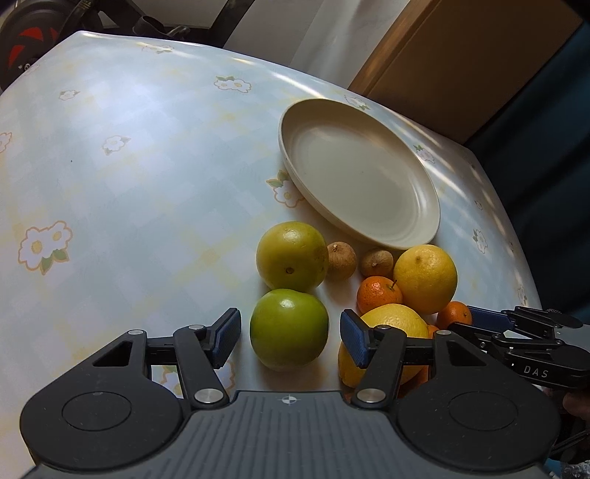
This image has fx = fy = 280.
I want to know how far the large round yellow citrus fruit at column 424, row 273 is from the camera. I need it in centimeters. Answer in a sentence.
From the viewpoint of this photo, the large round yellow citrus fruit at column 424, row 273 is 19.1 cm away.
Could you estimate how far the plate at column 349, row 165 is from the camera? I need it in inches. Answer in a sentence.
From the viewpoint of this photo, the plate at column 349, row 165 is 11.0 in away.
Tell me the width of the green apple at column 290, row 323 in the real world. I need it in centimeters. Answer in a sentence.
The estimated width of the green apple at column 290, row 323 is 4.1 cm.
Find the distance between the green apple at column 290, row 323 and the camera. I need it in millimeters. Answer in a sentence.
Relative to the camera, the green apple at column 290, row 323 sits at a depth of 131 mm.
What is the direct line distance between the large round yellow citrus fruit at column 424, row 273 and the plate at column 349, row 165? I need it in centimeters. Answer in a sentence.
The 3D distance between the large round yellow citrus fruit at column 424, row 273 and the plate at column 349, row 165 comes to 14.5 cm.
